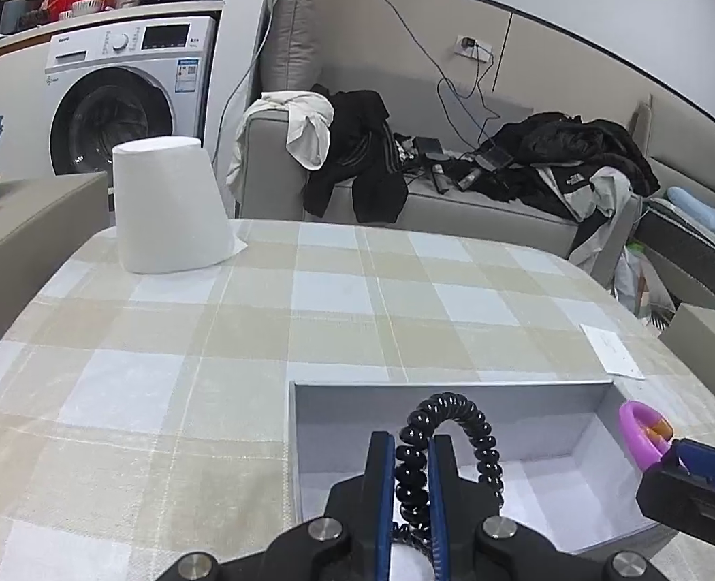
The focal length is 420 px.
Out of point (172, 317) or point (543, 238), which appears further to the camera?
point (543, 238)

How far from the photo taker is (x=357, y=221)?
1174 millimetres

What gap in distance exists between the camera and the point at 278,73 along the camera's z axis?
125.9 centimetres

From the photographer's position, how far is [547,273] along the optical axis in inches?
20.74

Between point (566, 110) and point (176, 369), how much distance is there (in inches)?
82.67

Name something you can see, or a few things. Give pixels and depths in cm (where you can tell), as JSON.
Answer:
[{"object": "open grey box", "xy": [339, 399], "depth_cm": 18.2}, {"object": "white paper roll", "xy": [165, 208], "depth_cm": 35.7}, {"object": "black coiled hair tie", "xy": [453, 426]}, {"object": "bracelet", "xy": [639, 433]}]

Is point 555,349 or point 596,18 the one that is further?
point 596,18

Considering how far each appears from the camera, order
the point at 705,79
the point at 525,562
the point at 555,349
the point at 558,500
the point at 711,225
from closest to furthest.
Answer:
1. the point at 525,562
2. the point at 558,500
3. the point at 555,349
4. the point at 711,225
5. the point at 705,79

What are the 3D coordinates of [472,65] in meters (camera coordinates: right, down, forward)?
(0.480, -1.029, 1.647)

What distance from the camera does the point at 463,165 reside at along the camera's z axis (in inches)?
50.67

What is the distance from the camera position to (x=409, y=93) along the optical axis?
157.8cm

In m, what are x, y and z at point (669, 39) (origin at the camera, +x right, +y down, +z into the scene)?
(1.655, -1.520, 1.558)

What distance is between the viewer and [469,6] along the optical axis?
152.1cm

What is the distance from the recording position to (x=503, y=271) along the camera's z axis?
0.500 metres

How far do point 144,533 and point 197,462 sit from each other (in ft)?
0.170

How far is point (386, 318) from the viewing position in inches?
14.17

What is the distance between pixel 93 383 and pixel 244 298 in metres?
0.154

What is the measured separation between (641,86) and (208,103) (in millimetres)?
2091
